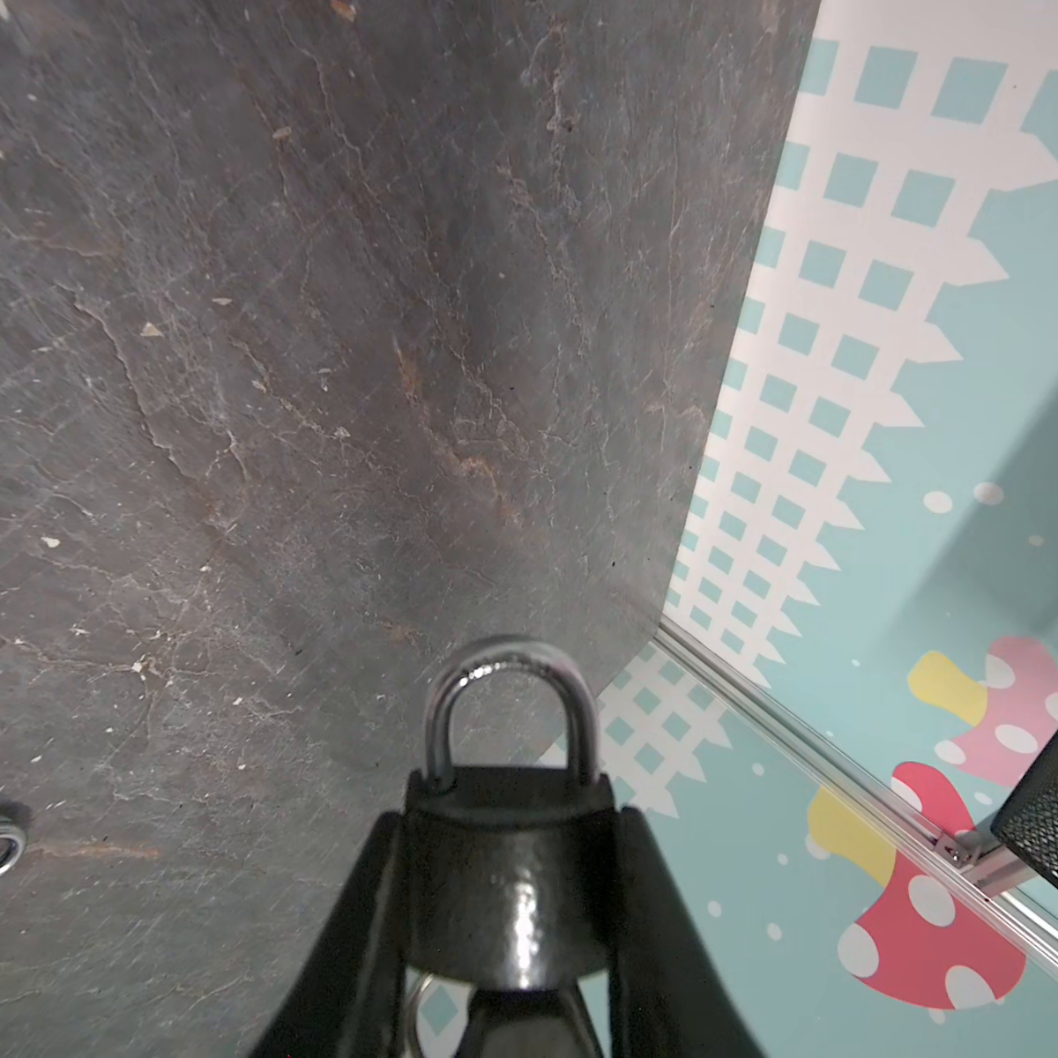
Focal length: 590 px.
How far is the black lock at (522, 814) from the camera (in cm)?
8.8
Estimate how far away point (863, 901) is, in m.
0.673
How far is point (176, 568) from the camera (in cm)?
24.1
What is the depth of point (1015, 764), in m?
0.583
